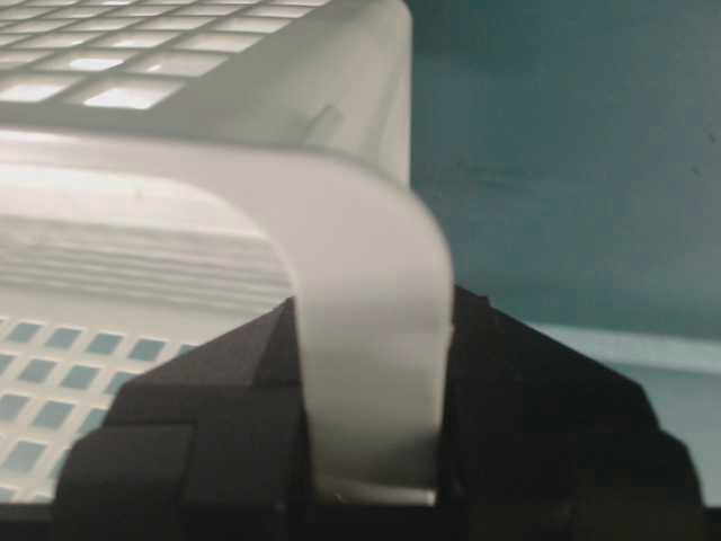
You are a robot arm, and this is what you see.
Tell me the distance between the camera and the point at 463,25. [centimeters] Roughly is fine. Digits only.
19

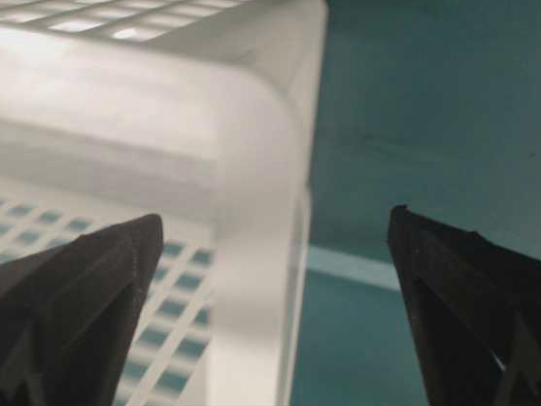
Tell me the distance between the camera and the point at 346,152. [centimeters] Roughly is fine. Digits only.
25

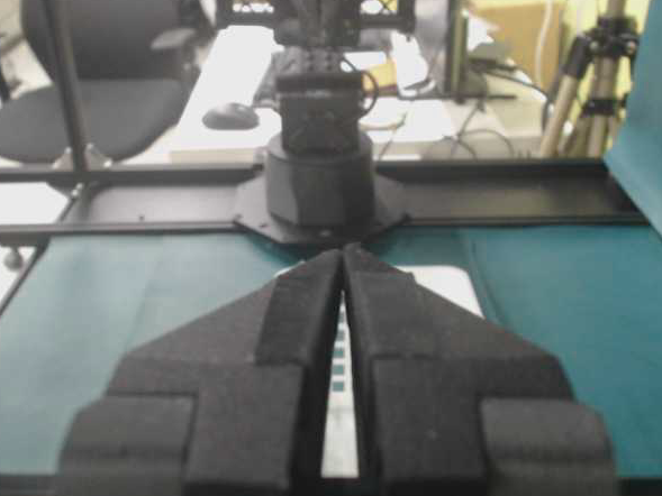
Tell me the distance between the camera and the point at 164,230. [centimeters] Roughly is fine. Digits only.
77

